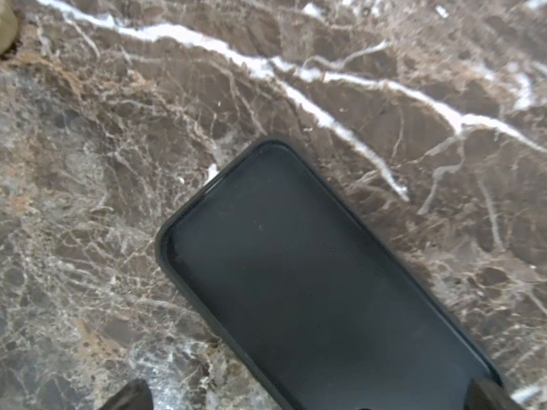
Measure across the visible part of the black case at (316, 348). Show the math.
Actual size ≈ 7.6 cm
Edges: (269, 392), (405, 269)
Size in the image = sqrt((405 - 269)^2 + (392 - 269)^2) = 183 px
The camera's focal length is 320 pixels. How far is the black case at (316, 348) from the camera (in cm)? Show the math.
Depth = focal length * actual size / size in the image = 320 * 7.6 / 183 = 13.3 cm
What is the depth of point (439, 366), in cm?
13.9
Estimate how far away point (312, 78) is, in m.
0.157
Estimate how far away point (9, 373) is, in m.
0.126
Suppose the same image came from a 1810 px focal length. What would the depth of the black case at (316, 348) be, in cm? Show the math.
Depth = focal length * actual size / size in the image = 1810 * 7.6 / 183 = 75.2 cm
